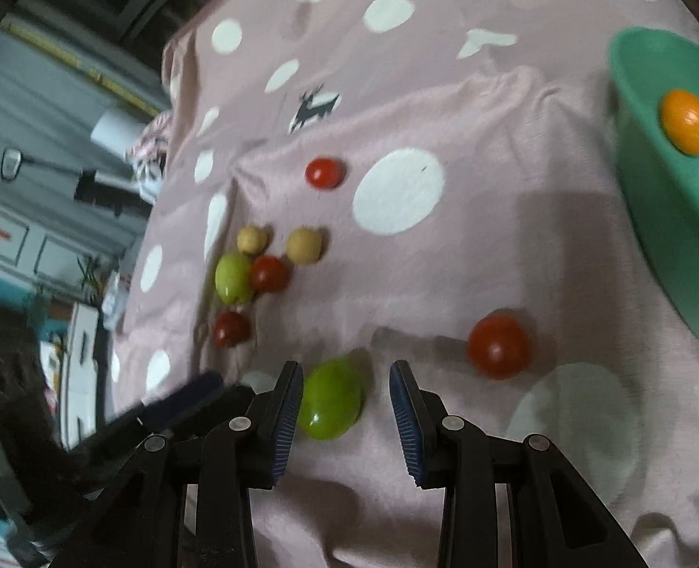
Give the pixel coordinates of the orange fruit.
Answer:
[686, 120]

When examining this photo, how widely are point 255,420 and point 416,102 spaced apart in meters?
0.210

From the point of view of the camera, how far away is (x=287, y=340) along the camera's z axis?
19.7 cm

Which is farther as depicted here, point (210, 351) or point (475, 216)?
point (210, 351)

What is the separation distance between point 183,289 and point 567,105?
0.379 metres

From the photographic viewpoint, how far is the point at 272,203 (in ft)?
0.846

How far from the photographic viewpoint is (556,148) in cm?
11.7

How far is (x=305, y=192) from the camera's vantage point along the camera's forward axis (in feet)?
0.792

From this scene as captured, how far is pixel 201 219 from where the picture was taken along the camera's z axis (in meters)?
0.307

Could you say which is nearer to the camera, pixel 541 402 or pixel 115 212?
pixel 541 402

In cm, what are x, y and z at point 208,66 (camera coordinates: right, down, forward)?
(-27.3, -42.8, 40.8)

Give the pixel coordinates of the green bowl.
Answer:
(674, 232)

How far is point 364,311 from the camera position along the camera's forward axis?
174mm

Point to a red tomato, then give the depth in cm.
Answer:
(498, 344), 11.0 cm

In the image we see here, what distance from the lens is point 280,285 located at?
0.208 m

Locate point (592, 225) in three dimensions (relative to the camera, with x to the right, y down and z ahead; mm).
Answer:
(108, -27, 97)

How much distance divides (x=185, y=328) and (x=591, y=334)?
1.076ft

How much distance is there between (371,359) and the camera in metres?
0.160

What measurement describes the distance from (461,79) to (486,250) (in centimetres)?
12.4

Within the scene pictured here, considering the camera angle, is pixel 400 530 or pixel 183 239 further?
pixel 183 239
